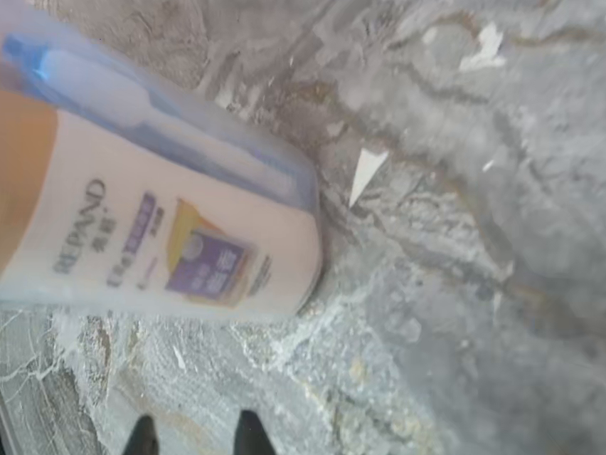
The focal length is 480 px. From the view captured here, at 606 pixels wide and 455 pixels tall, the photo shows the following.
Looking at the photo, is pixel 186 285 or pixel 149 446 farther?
pixel 186 285

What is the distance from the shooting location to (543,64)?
0.471 ft

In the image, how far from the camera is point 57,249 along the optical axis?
0.10m

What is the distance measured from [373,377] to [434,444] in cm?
2.2

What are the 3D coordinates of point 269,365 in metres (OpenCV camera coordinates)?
(-0.014, 0.046, 0.183)

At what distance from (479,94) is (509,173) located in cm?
2.4

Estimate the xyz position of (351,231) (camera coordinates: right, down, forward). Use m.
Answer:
(0.014, 0.001, 0.171)

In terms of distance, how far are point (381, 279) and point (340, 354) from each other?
2.7 centimetres

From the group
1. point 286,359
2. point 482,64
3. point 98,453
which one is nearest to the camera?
point 482,64

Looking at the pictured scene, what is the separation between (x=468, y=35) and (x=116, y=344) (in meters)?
0.21

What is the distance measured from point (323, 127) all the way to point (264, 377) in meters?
0.09

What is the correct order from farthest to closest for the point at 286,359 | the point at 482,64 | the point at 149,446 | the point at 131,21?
1. the point at 131,21
2. the point at 286,359
3. the point at 482,64
4. the point at 149,446

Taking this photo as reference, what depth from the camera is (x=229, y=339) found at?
19.8 cm

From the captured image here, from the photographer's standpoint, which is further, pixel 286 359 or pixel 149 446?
pixel 286 359

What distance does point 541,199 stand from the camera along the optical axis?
5.46 inches

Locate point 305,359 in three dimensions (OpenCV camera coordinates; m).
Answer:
(-0.001, 0.042, 0.174)

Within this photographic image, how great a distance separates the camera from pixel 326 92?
0.617ft

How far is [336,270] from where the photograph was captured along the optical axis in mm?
173

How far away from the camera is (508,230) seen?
0.466 feet

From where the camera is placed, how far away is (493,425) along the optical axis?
0.451 ft

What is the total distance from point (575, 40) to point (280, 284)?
103 mm

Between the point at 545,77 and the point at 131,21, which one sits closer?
the point at 545,77

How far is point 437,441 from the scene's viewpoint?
14.5 cm
